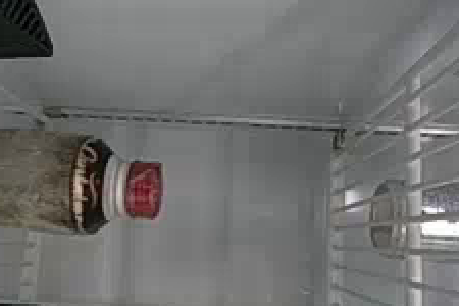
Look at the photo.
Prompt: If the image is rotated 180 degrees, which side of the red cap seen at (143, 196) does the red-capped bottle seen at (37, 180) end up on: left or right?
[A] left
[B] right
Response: [B] right

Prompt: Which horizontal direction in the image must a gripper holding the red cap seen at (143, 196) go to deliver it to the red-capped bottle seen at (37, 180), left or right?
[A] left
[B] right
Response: [A] left

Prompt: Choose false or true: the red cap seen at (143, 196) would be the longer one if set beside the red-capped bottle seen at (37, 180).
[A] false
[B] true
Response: [A] false

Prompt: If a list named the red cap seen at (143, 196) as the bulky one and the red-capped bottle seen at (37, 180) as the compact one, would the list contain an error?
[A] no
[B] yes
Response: [B] yes

